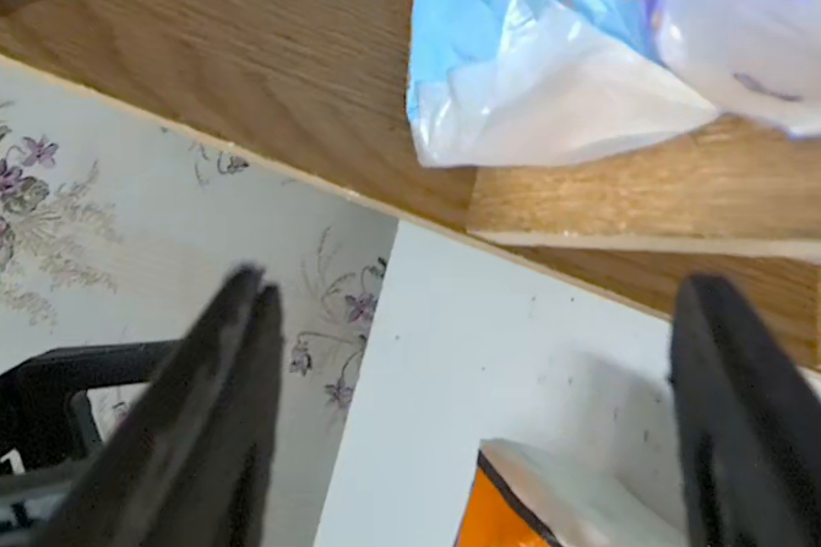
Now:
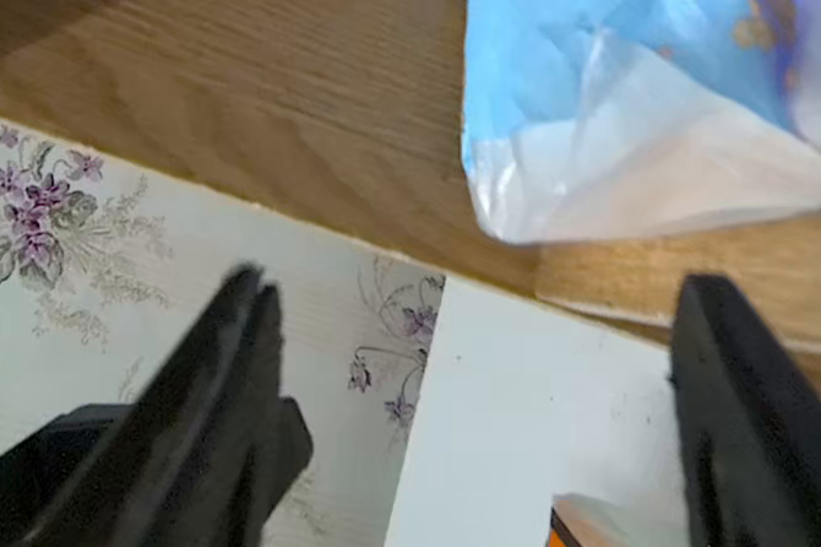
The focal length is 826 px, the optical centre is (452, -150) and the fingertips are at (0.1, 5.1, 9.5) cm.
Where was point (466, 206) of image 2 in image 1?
[409, 150]
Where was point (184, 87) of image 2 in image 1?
[171, 42]
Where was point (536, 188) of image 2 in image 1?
[465, 114]
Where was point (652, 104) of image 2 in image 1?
[556, 42]
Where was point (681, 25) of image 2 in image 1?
out of view
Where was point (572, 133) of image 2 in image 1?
[494, 67]
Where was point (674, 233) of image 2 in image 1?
[579, 163]
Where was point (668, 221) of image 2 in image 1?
[574, 150]
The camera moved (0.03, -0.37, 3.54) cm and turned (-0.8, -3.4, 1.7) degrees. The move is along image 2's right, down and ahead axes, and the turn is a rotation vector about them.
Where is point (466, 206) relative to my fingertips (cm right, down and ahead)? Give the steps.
Match in image 1: (409, 150)
Lens distortion: small
With the camera's turn undone = (409, 150) rotated by (0.8, 3.4, -1.7) degrees = (467, 137)
Disparity in y = 137 − 206 = -69 px
Pixels from centre = 137 − (-150) = 287 px
Depth = (focal length × move down − pixels from centre × move ahead) ÷ disparity = (826 × (-0.37) − 287 × 3.54) ÷ (-69) = (-305.62 − 1015.98) ÷ (-69) = -1321.6 ÷ (-69) = 19.2 cm
Right of the camera ≈ 0.3 cm
Down from the camera ≈ 7.8 cm
From the fingertips = (right, down, depth) − fingertips = (0.3, 7.8, 19.2) − (0.1, 5.1, 9.5) = (0.2, 2.7, 9.7) cm
If I closed now, would that point be between the fingertips? no
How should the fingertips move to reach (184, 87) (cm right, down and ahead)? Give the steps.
Match in image 1: (171, 42)
Lens distortion: small
With the camera's turn undone = (171, 42) rotated by (0.8, 3.4, -1.7) degrees = (231, 34)
Disparity in y = 34 − 87 = -53 px
Pixels from centre = 34 − (-150) = 184 px
Depth = (focal length × move down − pixels from centre × move ahead) ÷ disparity = (826 × (-0.37) − 184 × 3.54) ÷ (-53) = (-305.62 − 651.36) ÷ (-53) = -956.98 ÷ (-53) = 18.1 cm
Right of the camera ≈ -5.9 cm
Down from the camera ≈ 4.9 cm
From the fingertips = (right, down, depth) − fingertips = (-5.9, 4.9, 18.1) − (0.1, 5.1, 9.5) = (-6.0, -0.2, 8.6) cm
If I closed now, would that point be between the fingertips? no
